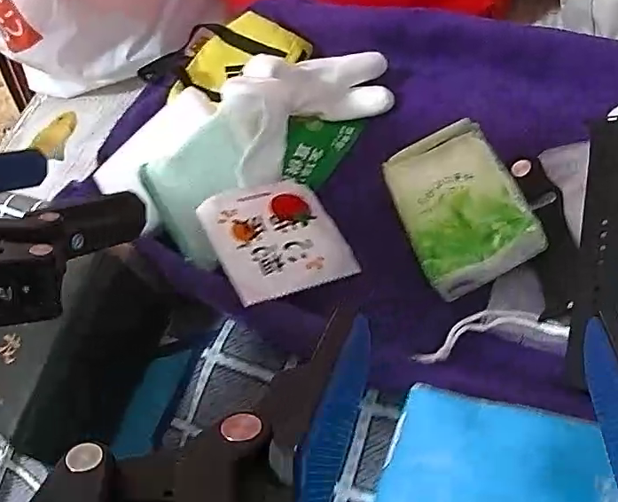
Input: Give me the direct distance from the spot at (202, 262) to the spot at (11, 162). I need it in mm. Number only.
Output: 111
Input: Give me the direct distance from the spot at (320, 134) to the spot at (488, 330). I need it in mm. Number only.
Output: 160
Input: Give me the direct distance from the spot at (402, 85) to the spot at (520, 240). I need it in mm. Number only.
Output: 153
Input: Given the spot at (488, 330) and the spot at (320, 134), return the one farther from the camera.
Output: spot at (320, 134)
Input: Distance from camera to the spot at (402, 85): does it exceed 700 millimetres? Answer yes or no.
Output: no
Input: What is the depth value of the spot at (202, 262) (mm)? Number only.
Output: 274
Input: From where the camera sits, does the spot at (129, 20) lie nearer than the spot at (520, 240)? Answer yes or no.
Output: no
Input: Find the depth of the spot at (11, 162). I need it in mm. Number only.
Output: 240
